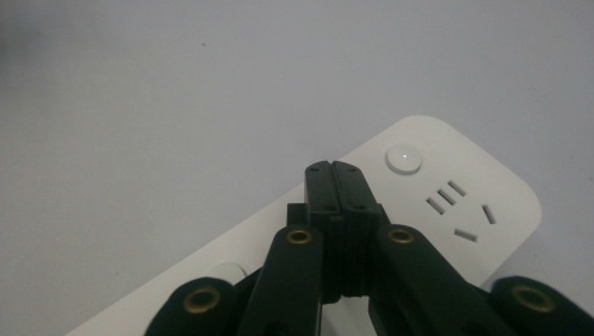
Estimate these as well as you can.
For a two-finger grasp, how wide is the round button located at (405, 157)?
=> 1.4 cm.
